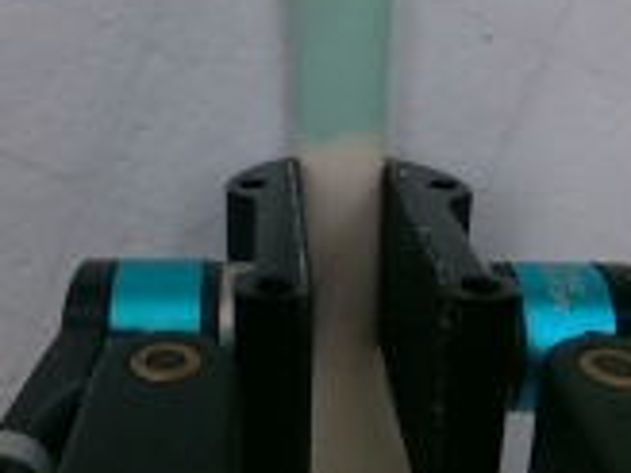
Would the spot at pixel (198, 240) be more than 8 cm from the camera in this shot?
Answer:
Yes
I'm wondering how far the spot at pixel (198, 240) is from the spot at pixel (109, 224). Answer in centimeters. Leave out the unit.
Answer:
1.2
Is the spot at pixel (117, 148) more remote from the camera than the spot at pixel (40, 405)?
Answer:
Yes
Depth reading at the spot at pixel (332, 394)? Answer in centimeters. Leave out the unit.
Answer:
9.8
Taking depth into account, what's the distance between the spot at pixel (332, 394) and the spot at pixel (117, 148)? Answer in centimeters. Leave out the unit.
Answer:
4.0
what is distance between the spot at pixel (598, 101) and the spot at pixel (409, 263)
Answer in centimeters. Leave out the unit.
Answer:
4.1
